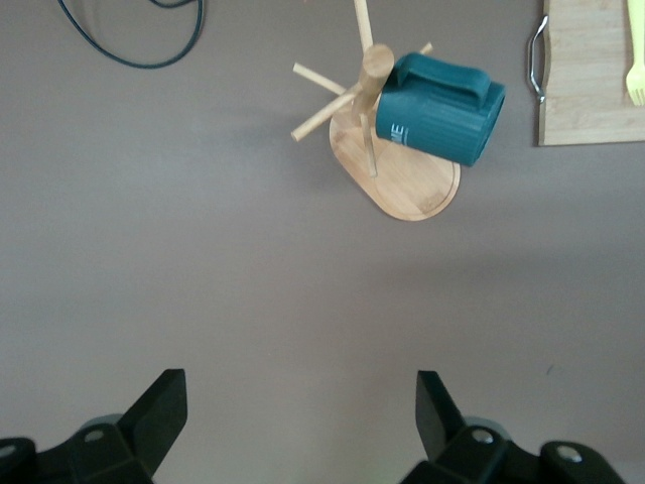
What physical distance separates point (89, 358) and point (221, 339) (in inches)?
9.13

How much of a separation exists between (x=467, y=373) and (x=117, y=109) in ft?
2.27

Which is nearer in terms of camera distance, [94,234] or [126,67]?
[126,67]

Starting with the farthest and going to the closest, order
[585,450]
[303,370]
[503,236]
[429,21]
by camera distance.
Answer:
[303,370], [503,236], [429,21], [585,450]

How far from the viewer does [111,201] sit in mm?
612

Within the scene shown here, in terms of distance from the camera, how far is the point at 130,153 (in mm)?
599

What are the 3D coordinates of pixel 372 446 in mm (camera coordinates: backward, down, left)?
(-669, 344, -80)

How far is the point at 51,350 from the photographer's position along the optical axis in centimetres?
65.7

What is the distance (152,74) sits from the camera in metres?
0.58

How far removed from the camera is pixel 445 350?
63.7 cm

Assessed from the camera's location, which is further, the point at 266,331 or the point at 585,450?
the point at 266,331

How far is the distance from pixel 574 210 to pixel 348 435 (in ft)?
1.70

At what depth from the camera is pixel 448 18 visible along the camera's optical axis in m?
0.56

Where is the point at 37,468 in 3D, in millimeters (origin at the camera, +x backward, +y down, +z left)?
(-99, 56, 73)

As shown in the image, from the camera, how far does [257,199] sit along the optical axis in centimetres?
60.5

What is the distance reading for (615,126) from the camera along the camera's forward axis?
21.92 inches

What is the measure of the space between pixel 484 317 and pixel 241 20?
58.4cm
